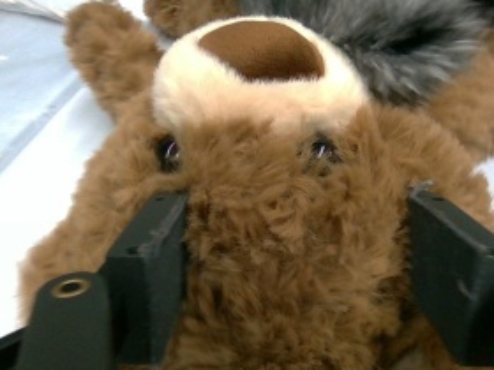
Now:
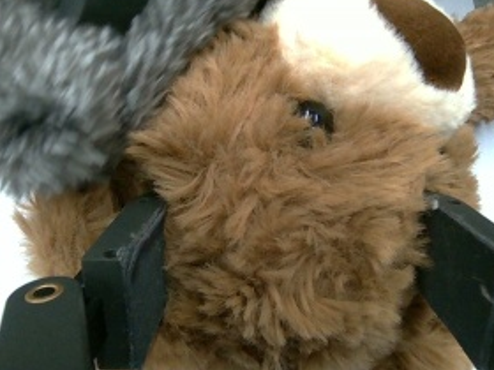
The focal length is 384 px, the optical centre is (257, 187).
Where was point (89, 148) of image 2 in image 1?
moved
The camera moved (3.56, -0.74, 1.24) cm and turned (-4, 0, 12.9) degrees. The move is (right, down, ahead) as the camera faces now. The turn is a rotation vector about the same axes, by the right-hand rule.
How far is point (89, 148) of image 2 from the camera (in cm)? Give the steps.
In image 1: it moved, so can't triangulate
Depth by eye ≈ 8.5 cm
